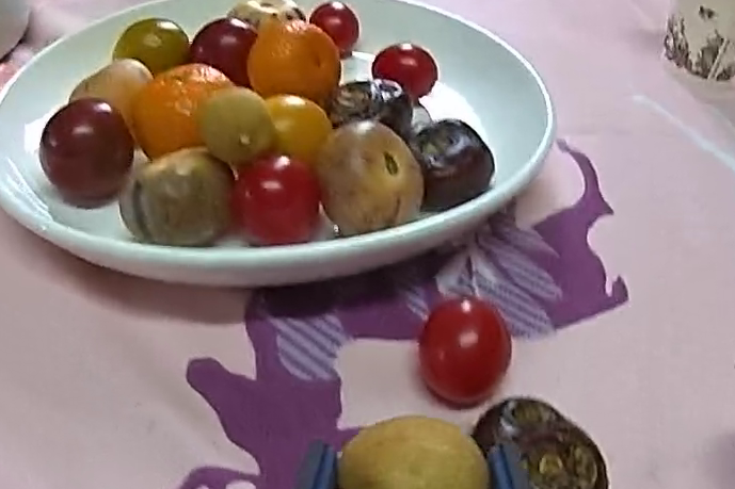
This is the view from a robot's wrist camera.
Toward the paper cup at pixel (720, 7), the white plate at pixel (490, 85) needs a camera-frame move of 0.152 metres to the right, 0.072 metres up and 0.030 metres forward.
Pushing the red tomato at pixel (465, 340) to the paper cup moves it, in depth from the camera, farther
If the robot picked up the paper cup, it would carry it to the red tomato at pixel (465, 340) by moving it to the left in the frame.
